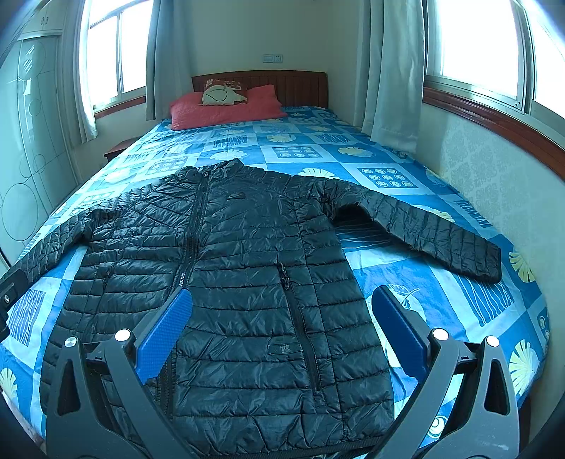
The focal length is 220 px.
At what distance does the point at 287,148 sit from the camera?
0.78 m

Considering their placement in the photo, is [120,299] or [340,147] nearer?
[120,299]

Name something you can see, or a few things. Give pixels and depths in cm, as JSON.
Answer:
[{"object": "cream cushion", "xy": [221, 93], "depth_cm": 125.7}, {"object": "blue patterned sheet", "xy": [459, 300], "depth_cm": 25.3}, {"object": "black quilted puffer jacket", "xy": [247, 268], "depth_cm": 31.7}, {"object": "wooden headboard", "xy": [293, 84], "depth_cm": 150.1}]

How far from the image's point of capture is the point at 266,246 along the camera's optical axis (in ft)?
1.17

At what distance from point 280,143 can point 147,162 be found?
555mm

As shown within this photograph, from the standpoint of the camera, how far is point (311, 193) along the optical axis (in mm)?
478

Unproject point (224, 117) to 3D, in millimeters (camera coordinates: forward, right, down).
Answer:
(1245, -385, -730)

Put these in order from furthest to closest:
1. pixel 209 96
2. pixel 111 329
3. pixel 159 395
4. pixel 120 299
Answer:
1. pixel 209 96
2. pixel 120 299
3. pixel 111 329
4. pixel 159 395

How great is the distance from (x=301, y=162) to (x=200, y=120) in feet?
3.14

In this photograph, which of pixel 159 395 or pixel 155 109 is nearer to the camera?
pixel 159 395

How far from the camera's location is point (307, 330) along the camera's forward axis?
244 millimetres

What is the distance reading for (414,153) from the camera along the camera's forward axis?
0.65m

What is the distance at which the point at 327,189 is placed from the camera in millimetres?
469

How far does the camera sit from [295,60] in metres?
1.43

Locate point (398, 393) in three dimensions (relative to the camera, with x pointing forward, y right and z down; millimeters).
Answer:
(171, 132, 189)

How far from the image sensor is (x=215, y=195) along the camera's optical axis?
0.48 meters

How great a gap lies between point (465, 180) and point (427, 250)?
411 mm

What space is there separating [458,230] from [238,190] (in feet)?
1.75
